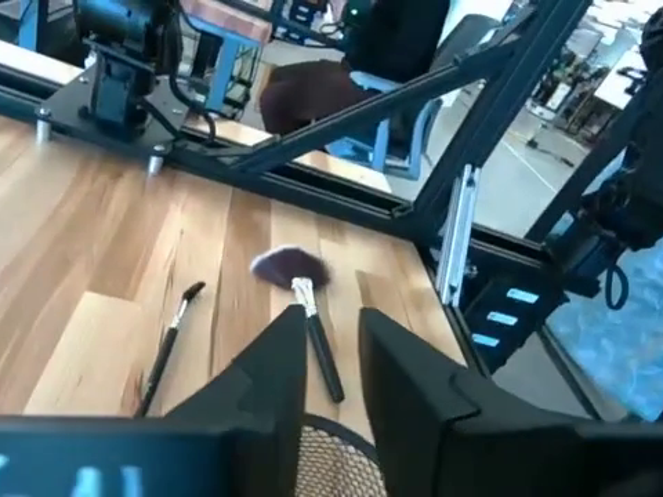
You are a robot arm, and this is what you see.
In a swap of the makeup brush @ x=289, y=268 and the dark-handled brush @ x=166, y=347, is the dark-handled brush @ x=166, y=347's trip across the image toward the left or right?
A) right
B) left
A)

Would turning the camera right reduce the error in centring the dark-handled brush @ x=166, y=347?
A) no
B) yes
A)

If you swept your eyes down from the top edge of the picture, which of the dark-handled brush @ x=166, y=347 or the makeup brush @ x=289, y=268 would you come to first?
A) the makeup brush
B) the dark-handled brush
A)

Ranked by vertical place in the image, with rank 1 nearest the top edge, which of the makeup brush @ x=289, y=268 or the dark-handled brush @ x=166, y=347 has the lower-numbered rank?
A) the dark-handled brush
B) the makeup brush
B)

